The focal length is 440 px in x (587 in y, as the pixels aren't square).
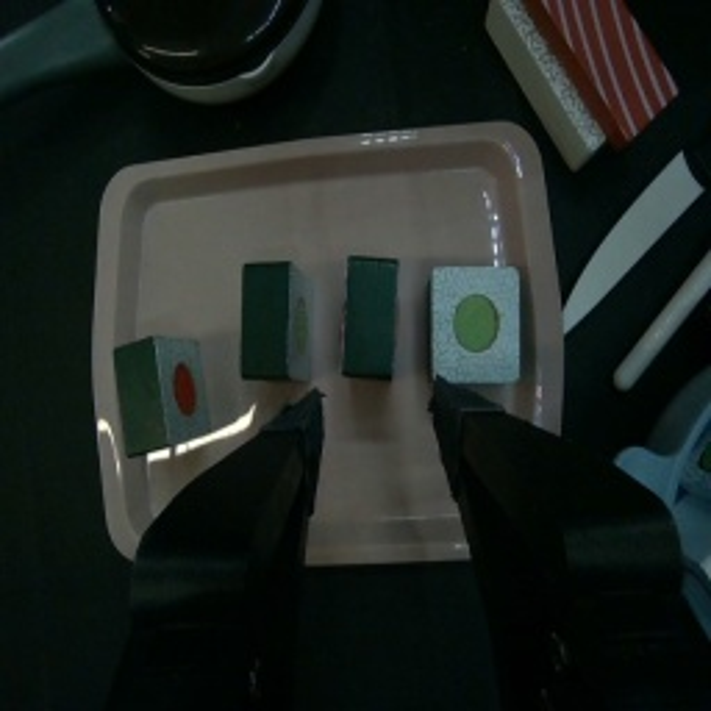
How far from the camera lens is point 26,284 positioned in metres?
0.230

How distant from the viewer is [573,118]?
0.188 meters

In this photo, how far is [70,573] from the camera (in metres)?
0.218

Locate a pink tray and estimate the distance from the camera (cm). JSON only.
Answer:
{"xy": [165, 237], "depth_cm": 22.3}

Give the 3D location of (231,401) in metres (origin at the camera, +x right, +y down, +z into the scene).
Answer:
(-0.060, 0.016, 0.214)

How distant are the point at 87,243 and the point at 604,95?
0.251 meters

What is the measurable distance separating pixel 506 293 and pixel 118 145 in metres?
0.204

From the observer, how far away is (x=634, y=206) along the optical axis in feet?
0.653

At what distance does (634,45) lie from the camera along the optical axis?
179 mm

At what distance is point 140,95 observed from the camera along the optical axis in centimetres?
22.8

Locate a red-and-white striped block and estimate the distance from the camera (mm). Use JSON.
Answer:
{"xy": [584, 62], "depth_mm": 180}

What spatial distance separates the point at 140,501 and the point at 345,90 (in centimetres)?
18.3

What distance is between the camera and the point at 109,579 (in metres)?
0.216

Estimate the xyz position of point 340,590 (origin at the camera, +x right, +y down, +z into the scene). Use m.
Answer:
(-0.007, 0.083, 0.206)

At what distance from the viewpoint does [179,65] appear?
184mm

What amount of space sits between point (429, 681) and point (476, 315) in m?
0.127
